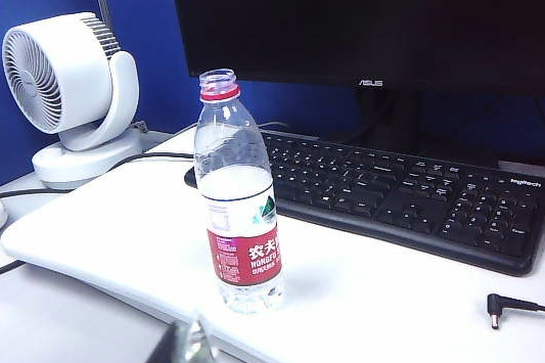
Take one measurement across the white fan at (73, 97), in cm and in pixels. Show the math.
True size: about 22.3 cm
Opposite edges: (24, 113), (137, 78)
Size in pixels = sqrt((137 - 24)^2 + (113 - 78)^2) = 118 px
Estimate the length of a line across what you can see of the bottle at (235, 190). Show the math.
True size: about 5.6 cm
Opposite edges: (204, 197), (271, 184)
Size in pixels = sqrt((271 - 204)^2 + (197 - 184)^2) = 68 px
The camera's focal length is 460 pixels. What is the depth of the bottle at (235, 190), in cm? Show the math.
Depth = focal length * true size / size in pixels = 460 * 5.6 / 68 = 37.9 cm
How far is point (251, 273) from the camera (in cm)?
40.7
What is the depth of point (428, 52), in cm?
51.7
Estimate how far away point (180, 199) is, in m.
0.657
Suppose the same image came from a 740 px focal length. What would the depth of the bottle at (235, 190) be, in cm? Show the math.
Depth = focal length * true size / size in pixels = 740 * 5.6 / 68 = 60.9 cm
